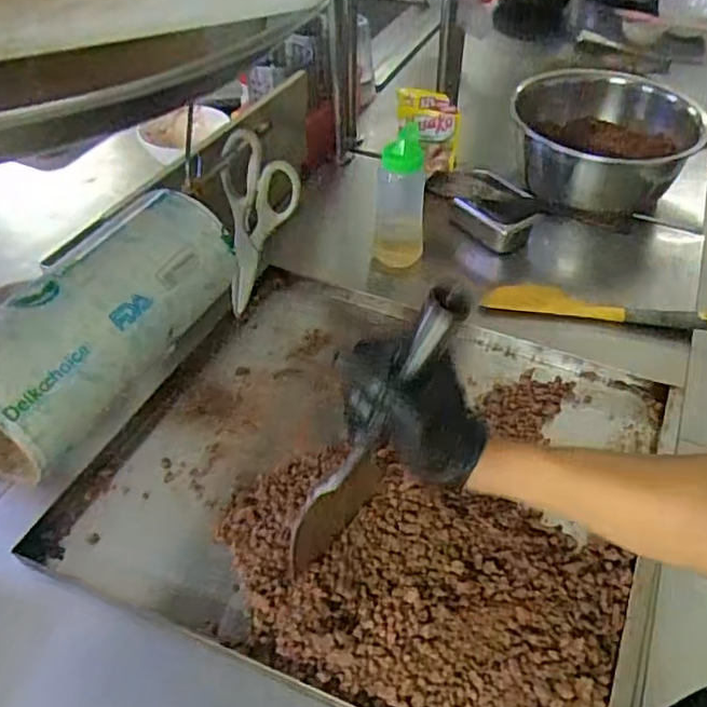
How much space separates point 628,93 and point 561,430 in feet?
2.659

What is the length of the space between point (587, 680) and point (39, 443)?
0.496 m

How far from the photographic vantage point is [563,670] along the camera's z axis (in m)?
0.573

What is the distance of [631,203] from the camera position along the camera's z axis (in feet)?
3.932

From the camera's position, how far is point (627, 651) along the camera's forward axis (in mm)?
598

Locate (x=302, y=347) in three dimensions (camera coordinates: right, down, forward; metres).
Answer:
(-0.070, -0.008, 0.934)

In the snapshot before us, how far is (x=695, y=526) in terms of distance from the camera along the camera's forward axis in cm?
41.0

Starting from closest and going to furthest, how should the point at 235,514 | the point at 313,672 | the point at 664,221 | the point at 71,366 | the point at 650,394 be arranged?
the point at 71,366, the point at 313,672, the point at 235,514, the point at 650,394, the point at 664,221

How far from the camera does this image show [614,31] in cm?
180.1

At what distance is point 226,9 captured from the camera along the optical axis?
0.323m

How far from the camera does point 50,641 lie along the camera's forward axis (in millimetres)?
659

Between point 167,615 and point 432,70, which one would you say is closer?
point 167,615

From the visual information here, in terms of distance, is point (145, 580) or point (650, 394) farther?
point (650, 394)

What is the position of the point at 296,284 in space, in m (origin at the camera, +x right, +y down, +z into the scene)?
(-0.084, -0.102, 1.012)

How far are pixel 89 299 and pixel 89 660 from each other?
0.403m

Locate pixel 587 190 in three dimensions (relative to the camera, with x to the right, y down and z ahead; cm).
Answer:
(42.4, -29.3, 119.0)

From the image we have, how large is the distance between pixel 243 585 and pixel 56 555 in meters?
0.206

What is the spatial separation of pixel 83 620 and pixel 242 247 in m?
0.405

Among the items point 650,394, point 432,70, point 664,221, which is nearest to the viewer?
point 650,394

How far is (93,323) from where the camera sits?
1.405 ft

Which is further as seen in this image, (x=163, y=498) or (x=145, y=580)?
(x=163, y=498)

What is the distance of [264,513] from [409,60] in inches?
52.07

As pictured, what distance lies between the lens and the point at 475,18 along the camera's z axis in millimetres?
1180
